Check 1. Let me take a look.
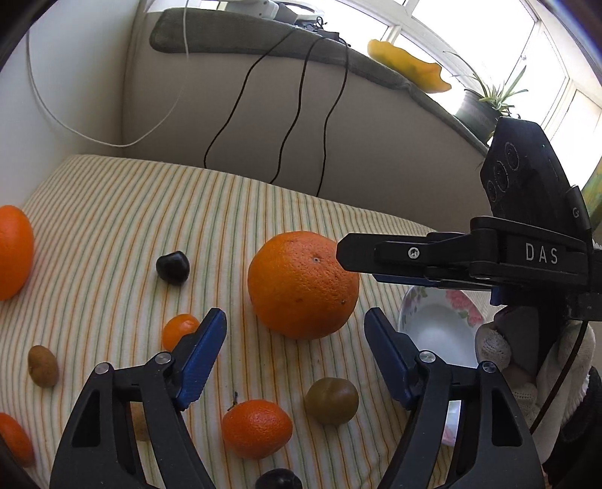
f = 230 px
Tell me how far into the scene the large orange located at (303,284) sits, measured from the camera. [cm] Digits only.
12.5
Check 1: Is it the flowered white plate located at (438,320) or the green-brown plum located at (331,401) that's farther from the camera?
flowered white plate
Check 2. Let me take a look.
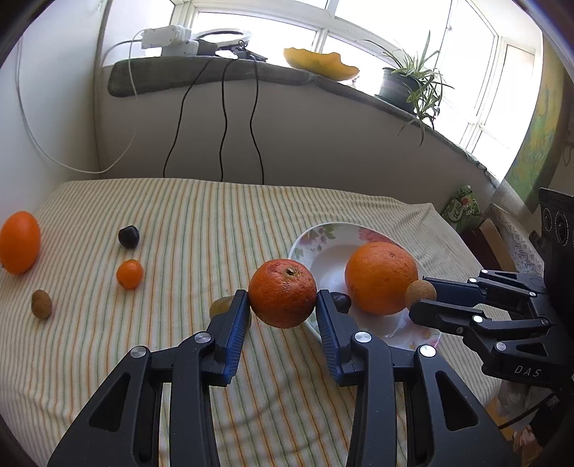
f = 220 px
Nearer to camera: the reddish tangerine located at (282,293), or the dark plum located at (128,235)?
reddish tangerine
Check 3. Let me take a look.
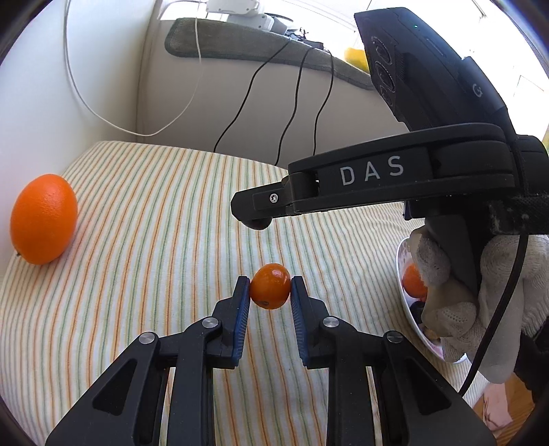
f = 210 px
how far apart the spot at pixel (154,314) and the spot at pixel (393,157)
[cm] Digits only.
15.2
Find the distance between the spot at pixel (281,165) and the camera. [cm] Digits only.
44.7
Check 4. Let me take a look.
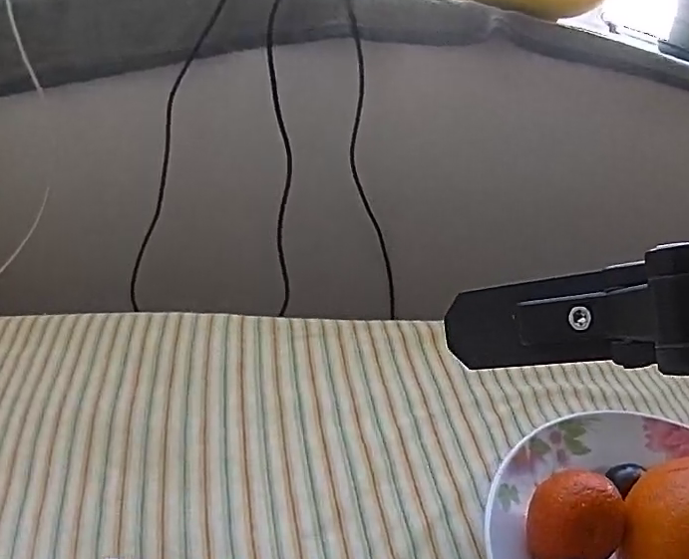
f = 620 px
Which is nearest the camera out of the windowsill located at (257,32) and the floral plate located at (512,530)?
floral plate
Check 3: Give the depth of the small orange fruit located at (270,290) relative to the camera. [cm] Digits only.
11.6
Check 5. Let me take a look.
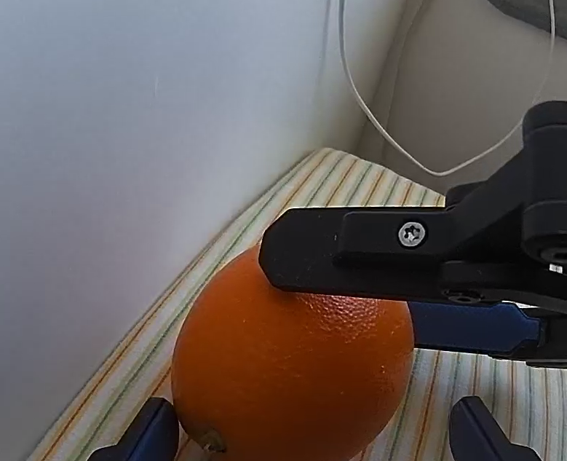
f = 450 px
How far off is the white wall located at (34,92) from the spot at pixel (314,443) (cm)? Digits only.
9.7
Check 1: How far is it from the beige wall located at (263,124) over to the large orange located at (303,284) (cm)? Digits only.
30.2
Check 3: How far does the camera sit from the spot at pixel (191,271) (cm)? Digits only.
14.9
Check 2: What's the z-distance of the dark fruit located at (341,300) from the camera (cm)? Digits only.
17.9
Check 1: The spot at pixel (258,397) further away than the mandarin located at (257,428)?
Yes.
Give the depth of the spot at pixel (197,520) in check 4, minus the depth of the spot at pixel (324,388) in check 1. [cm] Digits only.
11.2
